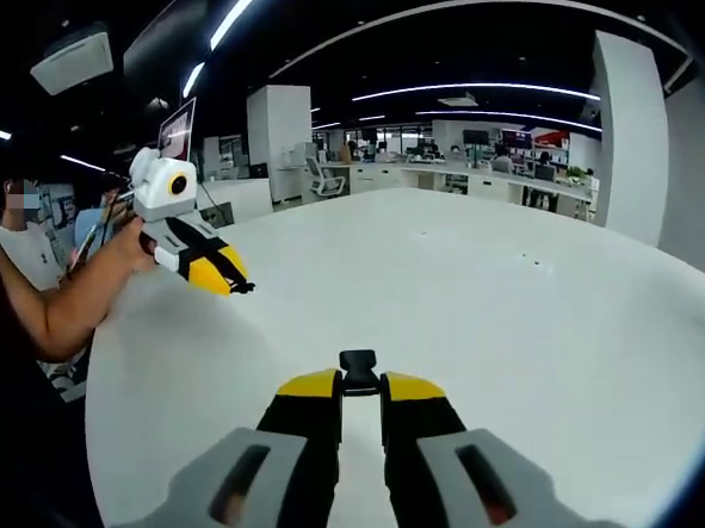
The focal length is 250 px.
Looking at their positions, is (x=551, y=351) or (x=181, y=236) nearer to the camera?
(x=551, y=351)

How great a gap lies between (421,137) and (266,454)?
5.458m

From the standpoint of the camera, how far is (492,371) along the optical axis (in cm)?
17.0

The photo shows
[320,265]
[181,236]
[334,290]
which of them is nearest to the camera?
[181,236]

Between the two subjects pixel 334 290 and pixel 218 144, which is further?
pixel 218 144

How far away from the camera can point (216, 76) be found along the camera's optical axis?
2919 mm

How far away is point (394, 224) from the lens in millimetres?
551

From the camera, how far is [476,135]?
4006 millimetres

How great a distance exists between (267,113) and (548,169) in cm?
499.6

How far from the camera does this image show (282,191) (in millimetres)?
4616

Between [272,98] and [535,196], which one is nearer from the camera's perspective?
[535,196]

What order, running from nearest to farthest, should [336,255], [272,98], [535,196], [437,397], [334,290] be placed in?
[437,397]
[334,290]
[336,255]
[535,196]
[272,98]

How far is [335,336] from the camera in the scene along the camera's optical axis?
0.760 ft

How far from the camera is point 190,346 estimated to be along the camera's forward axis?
0.215 meters

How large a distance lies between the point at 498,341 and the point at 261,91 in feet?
17.955

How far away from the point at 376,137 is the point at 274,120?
2093mm

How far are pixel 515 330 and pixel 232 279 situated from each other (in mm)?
296

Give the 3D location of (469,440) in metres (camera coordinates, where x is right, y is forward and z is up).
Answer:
(0.031, 0.050, -0.049)

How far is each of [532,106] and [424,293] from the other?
6.289 metres

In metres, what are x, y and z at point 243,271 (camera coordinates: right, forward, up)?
(-0.114, 0.246, -0.008)

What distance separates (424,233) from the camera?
0.489m

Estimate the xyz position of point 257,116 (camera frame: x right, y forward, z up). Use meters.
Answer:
(-1.983, 4.224, 3.027)

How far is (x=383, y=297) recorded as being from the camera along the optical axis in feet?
0.947
